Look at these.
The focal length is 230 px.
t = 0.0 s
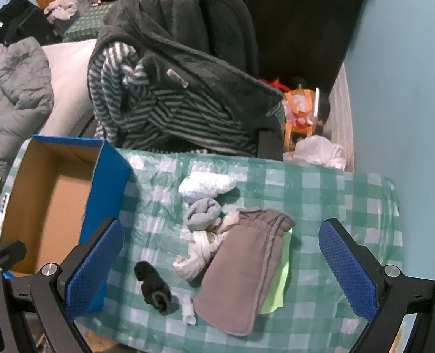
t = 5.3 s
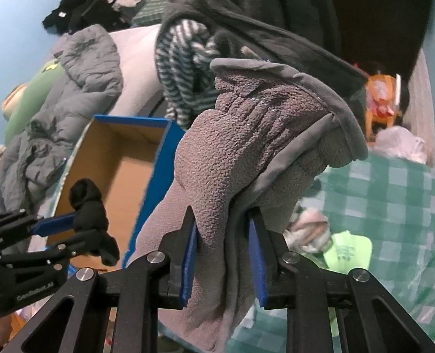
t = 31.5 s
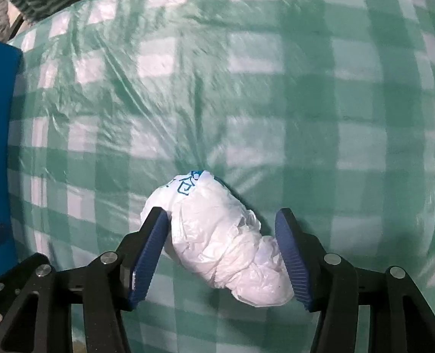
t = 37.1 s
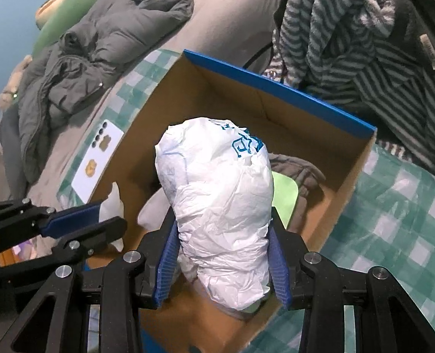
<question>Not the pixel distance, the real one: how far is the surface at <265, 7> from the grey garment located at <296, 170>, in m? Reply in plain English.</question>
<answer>They're about 0.901 m apart.</answer>
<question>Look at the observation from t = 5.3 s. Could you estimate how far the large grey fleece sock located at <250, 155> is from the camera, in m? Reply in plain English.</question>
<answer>That's 0.108 m.</answer>
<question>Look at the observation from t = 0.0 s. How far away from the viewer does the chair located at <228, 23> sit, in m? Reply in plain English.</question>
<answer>That's 0.429 m.</answer>
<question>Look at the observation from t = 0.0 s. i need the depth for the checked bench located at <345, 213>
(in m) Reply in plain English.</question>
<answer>Estimated at 0.383 m.</answer>
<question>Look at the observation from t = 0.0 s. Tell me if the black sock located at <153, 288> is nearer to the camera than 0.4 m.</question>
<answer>yes</answer>
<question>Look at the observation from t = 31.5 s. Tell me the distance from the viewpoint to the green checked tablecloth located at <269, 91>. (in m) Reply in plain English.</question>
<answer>About 0.136 m from the camera.</answer>
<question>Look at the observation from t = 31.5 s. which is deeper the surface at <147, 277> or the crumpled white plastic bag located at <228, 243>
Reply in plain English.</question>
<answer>The crumpled white plastic bag located at <228, 243> is further away.</answer>
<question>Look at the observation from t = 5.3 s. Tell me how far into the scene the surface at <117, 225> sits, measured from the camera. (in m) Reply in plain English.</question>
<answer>Maybe 0.459 m.</answer>
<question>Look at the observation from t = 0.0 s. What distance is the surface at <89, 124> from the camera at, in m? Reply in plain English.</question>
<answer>Somewhere near 0.623 m.</answer>
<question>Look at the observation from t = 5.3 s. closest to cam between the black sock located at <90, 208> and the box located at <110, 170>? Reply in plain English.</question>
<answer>Closer: the black sock</answer>
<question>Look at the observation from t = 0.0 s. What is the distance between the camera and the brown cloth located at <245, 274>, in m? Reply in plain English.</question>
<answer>About 0.315 m from the camera.</answer>
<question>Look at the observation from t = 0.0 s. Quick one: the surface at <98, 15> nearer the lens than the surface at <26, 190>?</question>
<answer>no</answer>
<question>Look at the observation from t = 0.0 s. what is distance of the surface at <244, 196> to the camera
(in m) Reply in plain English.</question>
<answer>Maybe 0.418 m.</answer>
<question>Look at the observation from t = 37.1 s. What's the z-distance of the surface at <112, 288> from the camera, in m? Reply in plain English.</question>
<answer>Approximately 0.066 m.</answer>
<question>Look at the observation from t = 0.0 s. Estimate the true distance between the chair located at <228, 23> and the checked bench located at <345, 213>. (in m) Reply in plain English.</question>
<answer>They're about 0.457 m apart.</answer>
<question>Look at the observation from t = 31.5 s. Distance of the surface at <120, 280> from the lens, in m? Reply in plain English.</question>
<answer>Looks like 0.072 m.</answer>
